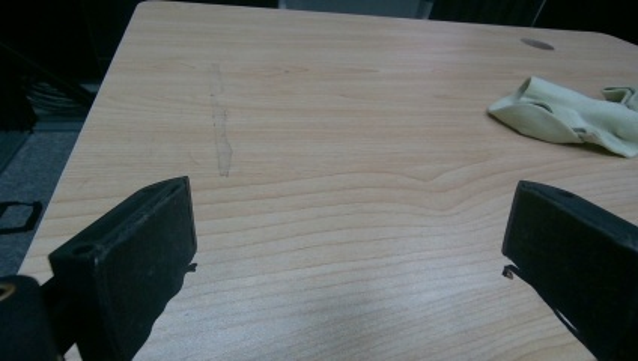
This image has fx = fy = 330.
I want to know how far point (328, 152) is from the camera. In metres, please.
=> The camera is separated from point (328, 152) by 0.214 m.
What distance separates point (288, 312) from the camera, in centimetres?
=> Point (288, 312) sits 12.9 cm from the camera.
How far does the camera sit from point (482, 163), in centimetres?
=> Point (482, 163) sits 22.7 cm from the camera.
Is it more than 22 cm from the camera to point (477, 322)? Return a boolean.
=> False
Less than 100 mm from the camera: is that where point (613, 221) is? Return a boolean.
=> True
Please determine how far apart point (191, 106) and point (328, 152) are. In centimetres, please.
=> The distance of point (191, 106) from point (328, 152) is about 10.7 cm.
